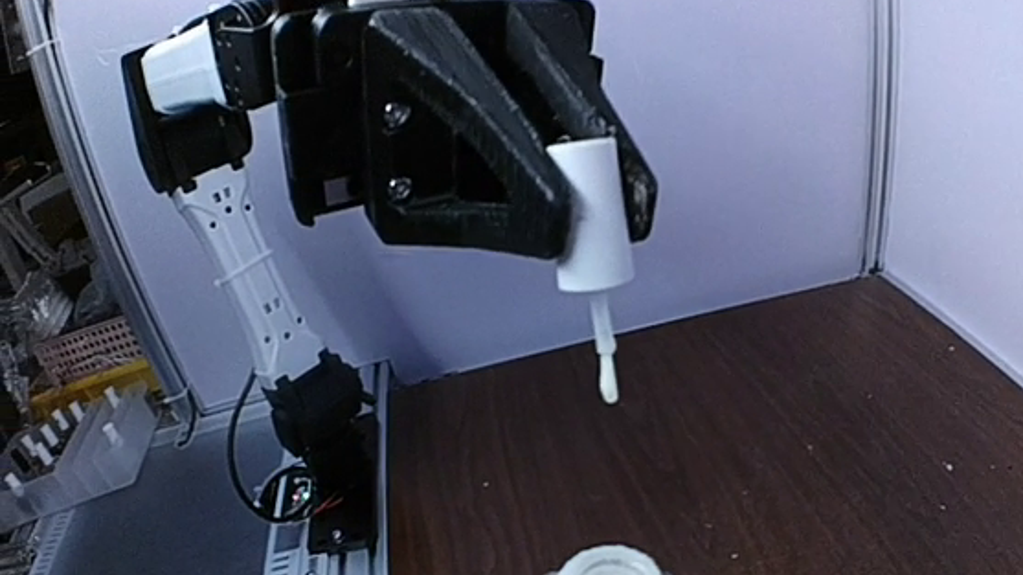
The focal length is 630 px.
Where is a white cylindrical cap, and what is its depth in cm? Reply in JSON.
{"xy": [597, 263], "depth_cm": 12.5}
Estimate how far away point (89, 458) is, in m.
0.590
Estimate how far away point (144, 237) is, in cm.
59.7
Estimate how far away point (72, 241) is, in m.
0.916
